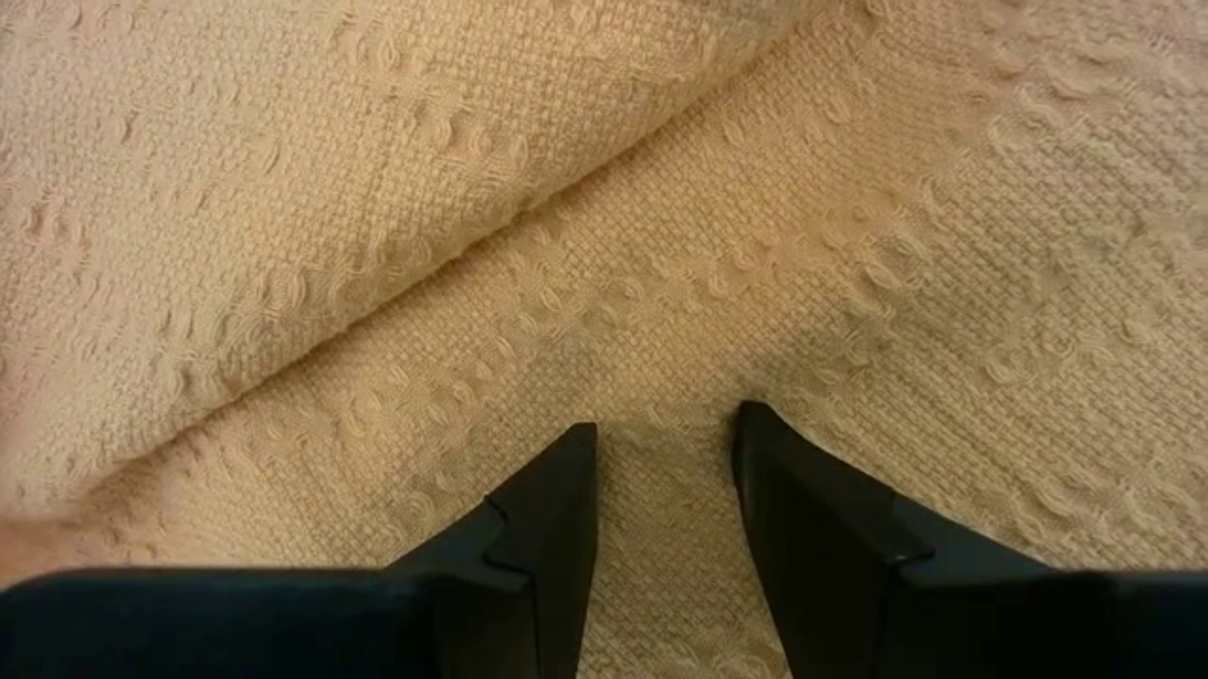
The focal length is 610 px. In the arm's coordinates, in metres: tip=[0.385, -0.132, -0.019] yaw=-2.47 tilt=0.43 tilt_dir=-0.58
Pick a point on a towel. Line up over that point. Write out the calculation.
Towel: pixel (659, 453)
Spot straight below the gripper: (665, 451)
Error right in the picture ~ -0.001 m
Error up in the picture ~ 0.001 m
Picture right, in the arm's axes = (cos(yaw), sin(yaw)) = (cos(-2.47), sin(-2.47)) = (-0.783, -0.622)
Picture up, in the arm's axes = (-sin(yaw), cos(yaw)) = (0.622, -0.783)
Move = error right * picture right + error up * picture up = -0.001 * (-0.783, -0.622) + 0.001 * (0.622, -0.783) = (0.001, 0.000) m
Target = tip + move = (0.385, -0.132) + (0.001, 0.000) = (0.386, -0.132) m
Length of the move = sqrt(0.001**2 + 0.000**2) = 0.001 m
Lined up before moving (within 0.02 m)? 0.001 < 0.02, so yes
